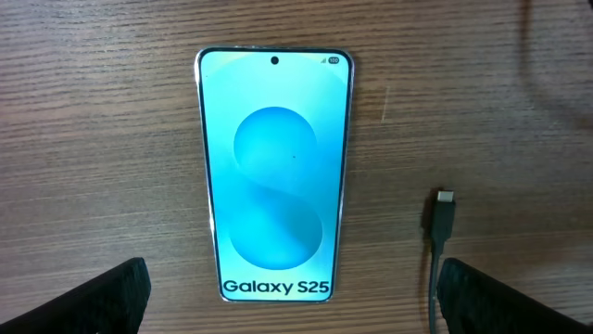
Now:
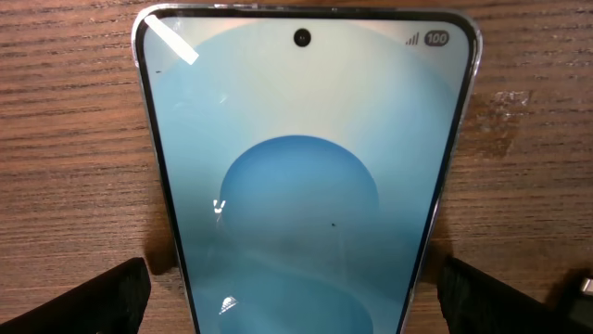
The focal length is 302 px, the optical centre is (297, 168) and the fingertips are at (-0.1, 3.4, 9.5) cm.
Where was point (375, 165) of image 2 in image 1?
[313, 121]
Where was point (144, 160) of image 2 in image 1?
[190, 125]
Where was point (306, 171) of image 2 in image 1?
[278, 127]
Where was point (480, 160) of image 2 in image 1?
[369, 122]
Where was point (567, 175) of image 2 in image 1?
[415, 130]
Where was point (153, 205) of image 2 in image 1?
[193, 154]
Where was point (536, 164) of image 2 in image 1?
[398, 124]
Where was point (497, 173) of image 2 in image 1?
[379, 129]
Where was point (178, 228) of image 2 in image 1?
[208, 166]
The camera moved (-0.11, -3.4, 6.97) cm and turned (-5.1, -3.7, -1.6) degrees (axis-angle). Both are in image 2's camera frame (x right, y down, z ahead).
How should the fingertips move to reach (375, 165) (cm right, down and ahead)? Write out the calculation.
Same point in image 1: (313, 121)
Lens distortion: small
With the camera's turn undone = (313, 121) rotated by (5.1, 3.7, 1.6) degrees = (335, 93)
Parallax in y = 93 - 165 = -72 px
Pixels from centre = 93 - 168 = -75 px
Depth = (focal length · move down - pixels from centre · move ahead) / parallax = (302 · (-3.4) - (-75) · 6.97) / (-72) = (-1026.8 - (-522.75)) / (-72) = -504.05 / (-72) = 7.0 cm
Right of the camera = (x - centre x) · depth / focal length = (375 - 297) · 7.0 / 302 = 1.8 cm
Down from the camera = (y - centre y) · depth / focal length = (165 - 168) · 7.0 / 302 = -0.1 cm
Offset = (right, down, depth) - fingertips = (1.8, -0.1, 7.0) - (-0.1, 3.4, 9.5) = (1.9, -3.5, -2.5) cm
Between the fingers? no
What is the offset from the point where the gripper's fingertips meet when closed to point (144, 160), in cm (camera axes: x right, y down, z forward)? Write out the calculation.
Same point in image 1: (190, 125)
Lens distortion: small
With the camera's turn undone = (190, 125) rotated by (5.1, 3.7, 1.6) degrees = (211, 96)
Parallax in x = 211 - 144 = 67 px
Pixels from centre = 211 - 297 = -86 px
Depth = (focal length · move right - pixels from centre · move ahead) / parallax = (302 · (-0.11) - (-86) · 6.97) / 67 = (-33.22 - (-599.42)) / 67 = 566.2 / 67 = 8.5 cm
Right of the camera = (x - centre x) · depth / focal length = (144 - 297) · 8.5 / 302 = -4.3 cm
Down from the camera = (y - centre y) · depth / focal length = (160 - 168) · 8.5 / 302 = -0.2 cm
Offset = (right, down, depth) - fingertips = (-4.3, -0.2, 8.5) - (-0.1, 3.4, 9.5) = (-4.2, -3.6, -1.0) cm
Between the fingers? no
